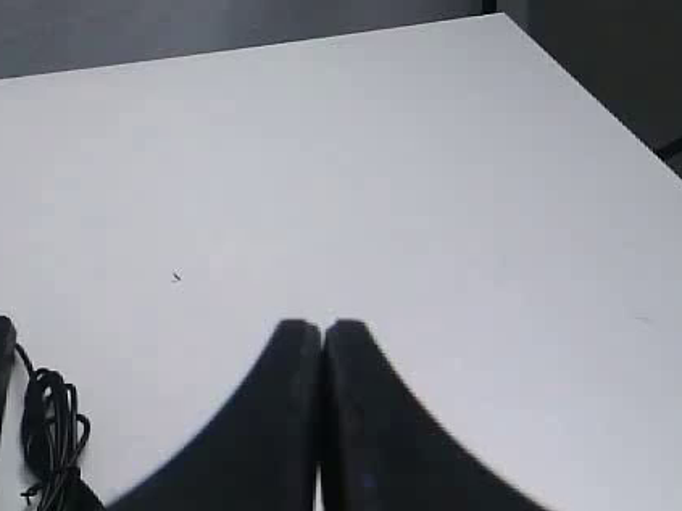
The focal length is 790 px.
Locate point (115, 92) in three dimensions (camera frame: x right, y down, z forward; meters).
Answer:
(-0.167, -0.120, 0.576)

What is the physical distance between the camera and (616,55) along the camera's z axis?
203.1 cm

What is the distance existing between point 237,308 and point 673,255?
0.705ft

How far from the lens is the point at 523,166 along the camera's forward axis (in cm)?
46.8

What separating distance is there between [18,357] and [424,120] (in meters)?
0.287

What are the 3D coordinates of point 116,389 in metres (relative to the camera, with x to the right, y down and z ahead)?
(-0.098, 0.058, 0.351)

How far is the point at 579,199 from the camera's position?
0.439m

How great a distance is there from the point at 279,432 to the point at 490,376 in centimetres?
27.6

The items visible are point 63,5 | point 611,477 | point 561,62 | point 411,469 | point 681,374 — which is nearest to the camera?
point 411,469

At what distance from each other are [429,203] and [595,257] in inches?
3.65

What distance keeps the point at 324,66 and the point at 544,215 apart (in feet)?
0.765

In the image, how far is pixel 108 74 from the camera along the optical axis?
601mm

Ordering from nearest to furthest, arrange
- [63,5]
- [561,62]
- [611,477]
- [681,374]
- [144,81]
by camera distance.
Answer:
[611,477] → [681,374] → [144,81] → [63,5] → [561,62]

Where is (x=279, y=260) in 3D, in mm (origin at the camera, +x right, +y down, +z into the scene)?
(-32, 2, 414)

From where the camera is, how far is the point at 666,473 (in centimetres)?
30.8

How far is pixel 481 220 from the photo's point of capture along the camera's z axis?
0.431 metres

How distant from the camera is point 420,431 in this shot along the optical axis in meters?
0.085

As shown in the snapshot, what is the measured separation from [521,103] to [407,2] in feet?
1.741

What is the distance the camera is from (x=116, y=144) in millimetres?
517

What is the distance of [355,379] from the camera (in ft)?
0.317

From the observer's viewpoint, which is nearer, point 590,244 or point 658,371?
point 658,371

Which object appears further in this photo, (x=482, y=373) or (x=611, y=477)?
(x=482, y=373)
